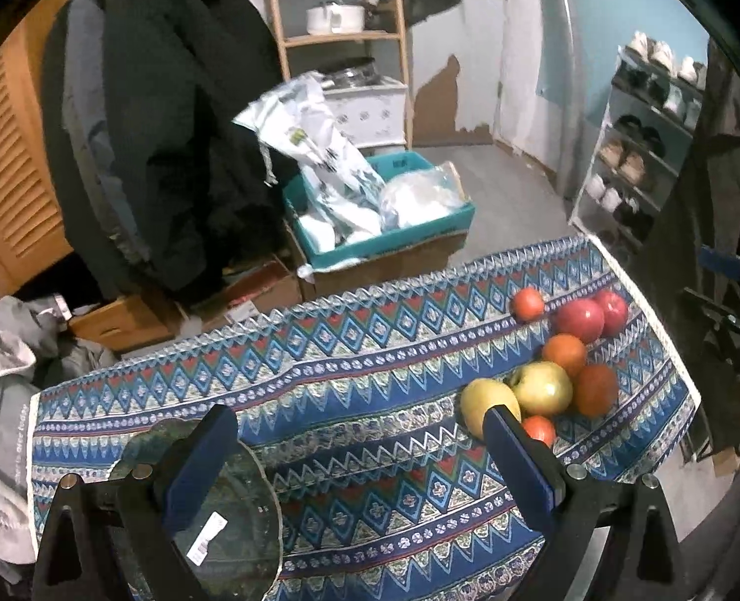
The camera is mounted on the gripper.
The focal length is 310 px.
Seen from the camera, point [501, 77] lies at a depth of 1332mm.
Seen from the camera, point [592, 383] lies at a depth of 285mm.
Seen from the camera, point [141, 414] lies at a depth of 311mm.
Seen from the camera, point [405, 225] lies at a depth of 567mm.
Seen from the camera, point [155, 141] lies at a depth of 335mm.
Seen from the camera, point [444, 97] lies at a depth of 1388mm.
